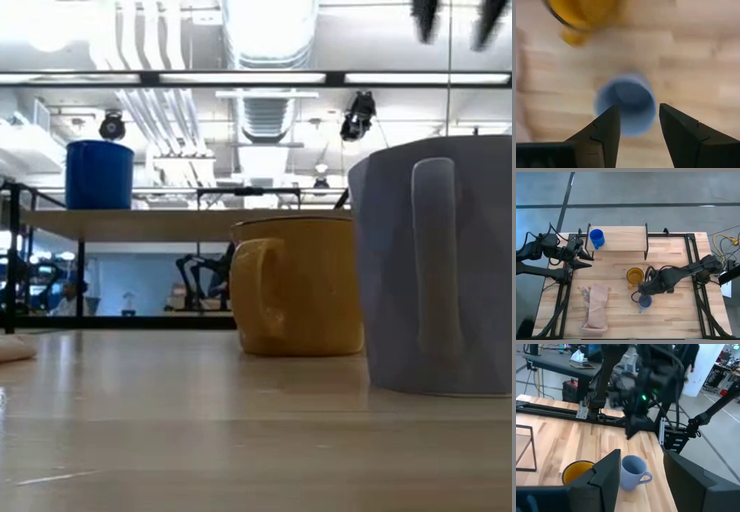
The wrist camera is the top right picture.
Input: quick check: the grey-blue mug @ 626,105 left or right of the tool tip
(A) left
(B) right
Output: A
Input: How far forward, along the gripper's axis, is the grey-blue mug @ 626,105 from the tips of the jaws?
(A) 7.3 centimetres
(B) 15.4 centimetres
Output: B
